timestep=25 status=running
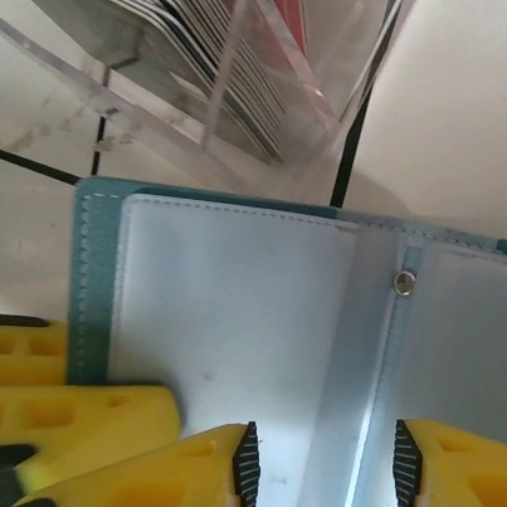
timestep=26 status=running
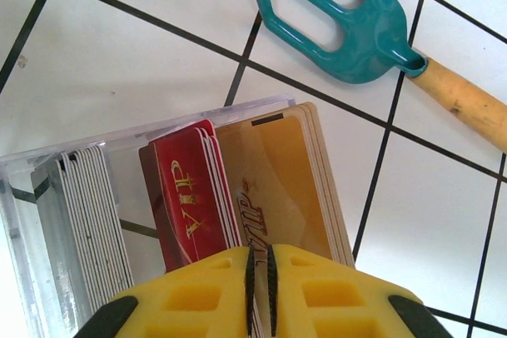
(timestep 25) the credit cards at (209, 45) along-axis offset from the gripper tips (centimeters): 4
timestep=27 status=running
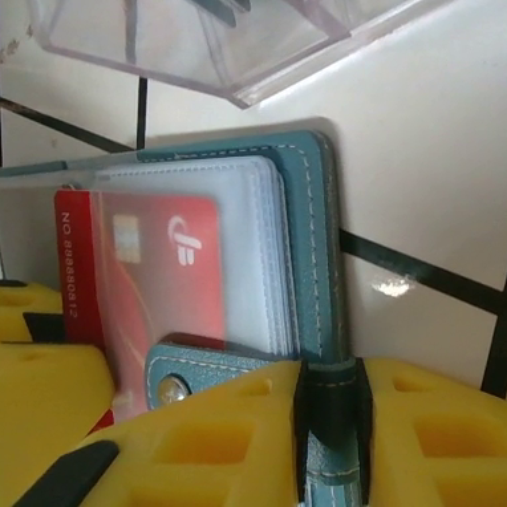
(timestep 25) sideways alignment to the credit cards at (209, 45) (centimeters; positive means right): -2
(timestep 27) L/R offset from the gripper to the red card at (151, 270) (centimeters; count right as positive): -4
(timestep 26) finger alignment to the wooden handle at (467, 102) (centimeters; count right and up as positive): (13, 0)
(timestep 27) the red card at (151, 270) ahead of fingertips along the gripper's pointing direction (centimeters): 3
